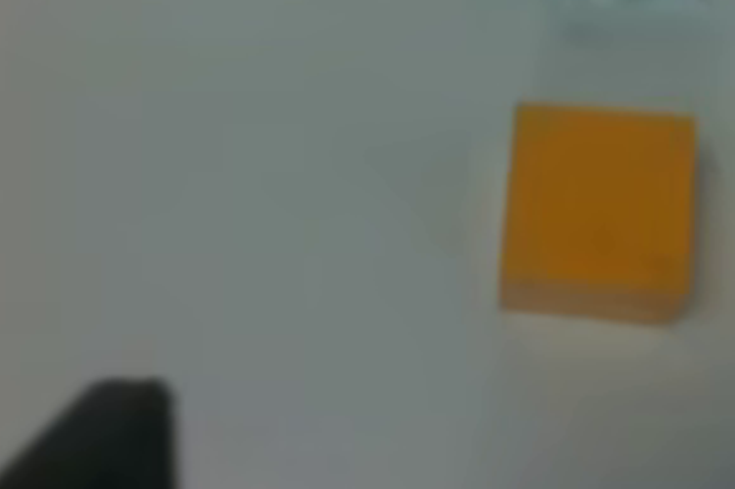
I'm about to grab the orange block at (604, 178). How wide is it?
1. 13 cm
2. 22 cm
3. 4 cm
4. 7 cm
3. 4 cm
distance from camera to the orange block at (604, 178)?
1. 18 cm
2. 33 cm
2. 33 cm
